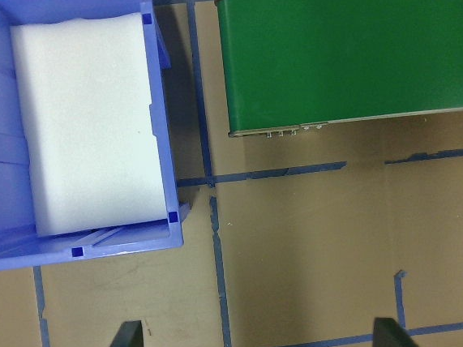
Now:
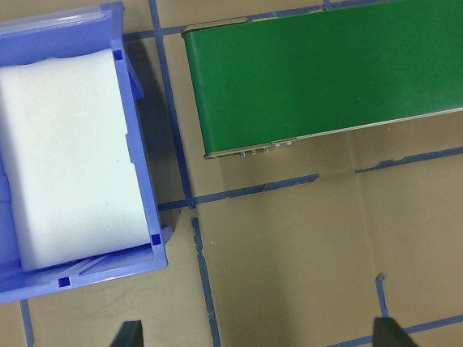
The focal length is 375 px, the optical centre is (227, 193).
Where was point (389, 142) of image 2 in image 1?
[425, 134]
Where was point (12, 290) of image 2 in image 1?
[25, 256]
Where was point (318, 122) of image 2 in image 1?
[352, 107]
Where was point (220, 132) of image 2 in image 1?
[248, 110]
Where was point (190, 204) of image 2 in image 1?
[210, 183]
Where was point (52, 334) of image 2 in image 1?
[62, 300]
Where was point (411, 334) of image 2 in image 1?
[422, 335]
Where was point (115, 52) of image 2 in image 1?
[144, 15]
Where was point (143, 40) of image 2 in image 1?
[174, 6]
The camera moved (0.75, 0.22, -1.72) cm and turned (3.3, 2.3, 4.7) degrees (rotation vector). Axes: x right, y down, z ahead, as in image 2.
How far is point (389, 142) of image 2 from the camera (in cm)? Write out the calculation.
Same point in image 1: (425, 134)
Lens distortion: small
With the camera's turn undone = (425, 134) rotated by (-3.3, -2.3, -4.7) degrees = (400, 142)
Parallax in x = 400 − 389 = 11 px
Pixels from centre = 400 − 227 = 173 px
Depth = (focal length × move right − pixels from centre × move ahead) ÷ parallax = (375 × 0.75 − 173 × (-1.72)) ÷ 11 = (281.25 − (-297.56)) ÷ 11 = 578.81 ÷ 11 = 52.6 cm
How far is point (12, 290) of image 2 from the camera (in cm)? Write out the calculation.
Same point in image 1: (25, 256)
Lens distortion: small
With the camera's turn undone = (25, 256) rotated by (-3.3, -2.3, -4.7) degrees = (9, 298)
Parallax in y = 298 − 290 = 8 px, too small to triangulate
Depth ≈ 36.0 cm
